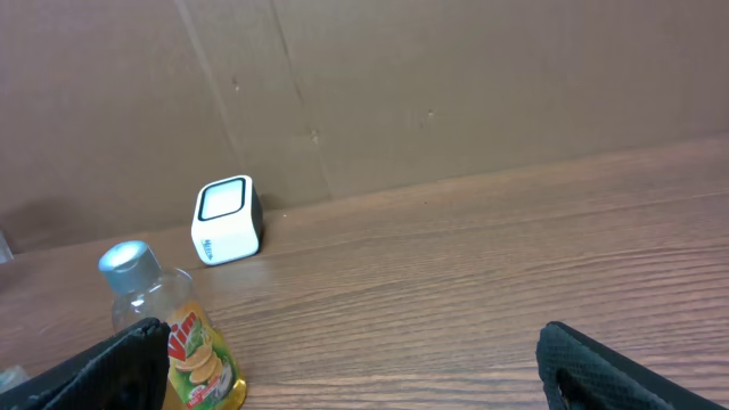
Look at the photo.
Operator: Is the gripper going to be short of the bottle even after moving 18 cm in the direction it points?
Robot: no
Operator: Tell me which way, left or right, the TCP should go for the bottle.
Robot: left
